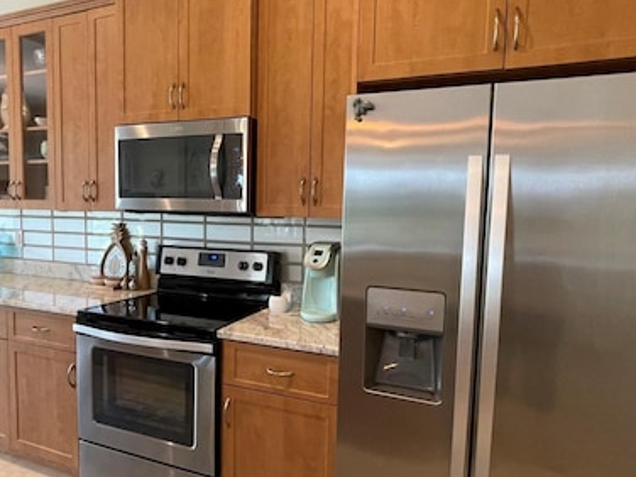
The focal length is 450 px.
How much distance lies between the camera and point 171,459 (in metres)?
1.86

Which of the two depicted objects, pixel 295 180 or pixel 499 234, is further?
pixel 295 180

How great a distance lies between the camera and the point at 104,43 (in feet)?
7.49

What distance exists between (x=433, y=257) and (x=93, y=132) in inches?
75.4

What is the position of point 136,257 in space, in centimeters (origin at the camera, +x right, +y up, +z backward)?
(-105, -11, -253)

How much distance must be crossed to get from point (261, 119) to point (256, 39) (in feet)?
1.09

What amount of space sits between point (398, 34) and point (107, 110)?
1.58 m

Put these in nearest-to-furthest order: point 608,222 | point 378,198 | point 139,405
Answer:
point 608,222
point 378,198
point 139,405

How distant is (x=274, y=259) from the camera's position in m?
2.23

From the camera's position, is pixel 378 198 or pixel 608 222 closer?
pixel 608 222

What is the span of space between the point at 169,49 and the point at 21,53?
3.58ft

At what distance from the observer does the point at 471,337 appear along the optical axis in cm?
127

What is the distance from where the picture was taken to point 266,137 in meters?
1.96

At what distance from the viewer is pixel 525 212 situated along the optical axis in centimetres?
122

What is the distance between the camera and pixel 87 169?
2356mm

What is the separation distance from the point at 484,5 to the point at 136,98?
1.58 meters

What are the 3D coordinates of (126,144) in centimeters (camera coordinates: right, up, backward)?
(-94, 46, -217)

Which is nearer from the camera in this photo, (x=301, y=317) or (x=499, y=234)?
(x=499, y=234)

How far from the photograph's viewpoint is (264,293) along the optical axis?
7.33 feet

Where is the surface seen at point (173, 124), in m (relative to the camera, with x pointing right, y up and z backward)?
(-0.67, 0.52, -2.06)

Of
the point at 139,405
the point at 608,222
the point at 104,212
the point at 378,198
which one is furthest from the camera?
the point at 104,212

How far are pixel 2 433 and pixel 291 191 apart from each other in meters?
1.99

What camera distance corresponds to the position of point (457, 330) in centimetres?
129
